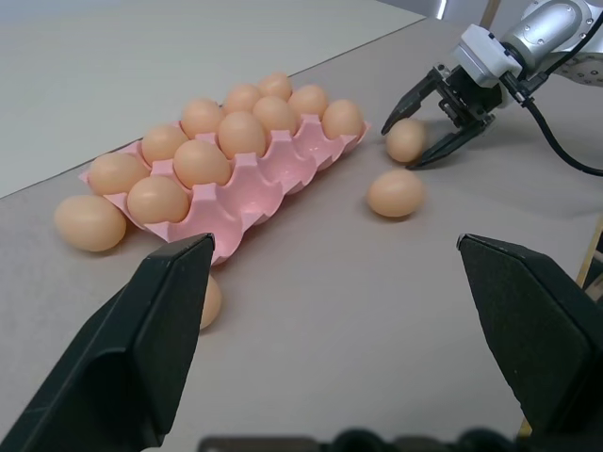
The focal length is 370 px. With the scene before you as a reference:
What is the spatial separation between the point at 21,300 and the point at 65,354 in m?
0.216

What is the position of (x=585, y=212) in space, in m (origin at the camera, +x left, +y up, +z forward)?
(-0.253, 0.014, 0.327)

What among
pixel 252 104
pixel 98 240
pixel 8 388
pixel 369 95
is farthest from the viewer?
pixel 369 95

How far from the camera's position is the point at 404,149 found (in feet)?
1.173

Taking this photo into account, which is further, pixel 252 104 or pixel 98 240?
pixel 252 104

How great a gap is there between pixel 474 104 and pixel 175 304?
348 mm

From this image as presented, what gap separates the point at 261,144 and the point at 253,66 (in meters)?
0.242

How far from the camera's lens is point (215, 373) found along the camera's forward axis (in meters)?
0.206

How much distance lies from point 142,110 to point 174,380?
388 millimetres

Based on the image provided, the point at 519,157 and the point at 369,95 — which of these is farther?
the point at 369,95

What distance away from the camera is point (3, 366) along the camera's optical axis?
0.200 m

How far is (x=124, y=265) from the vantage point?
255mm

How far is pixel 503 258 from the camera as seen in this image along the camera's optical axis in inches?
3.23

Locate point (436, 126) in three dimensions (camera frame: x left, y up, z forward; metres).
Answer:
(-0.155, 0.116, 0.424)

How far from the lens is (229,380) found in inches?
8.02

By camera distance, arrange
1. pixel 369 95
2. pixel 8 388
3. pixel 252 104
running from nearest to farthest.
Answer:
pixel 8 388
pixel 252 104
pixel 369 95

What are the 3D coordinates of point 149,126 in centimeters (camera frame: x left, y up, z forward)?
(15.6, 10.4, 37.8)

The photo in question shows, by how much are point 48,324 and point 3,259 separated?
0.070 metres

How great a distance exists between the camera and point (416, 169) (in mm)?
362

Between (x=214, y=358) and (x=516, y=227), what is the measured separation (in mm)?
261

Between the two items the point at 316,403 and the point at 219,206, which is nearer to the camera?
the point at 316,403

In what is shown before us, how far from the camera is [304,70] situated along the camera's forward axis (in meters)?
0.510

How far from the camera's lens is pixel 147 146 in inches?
11.15
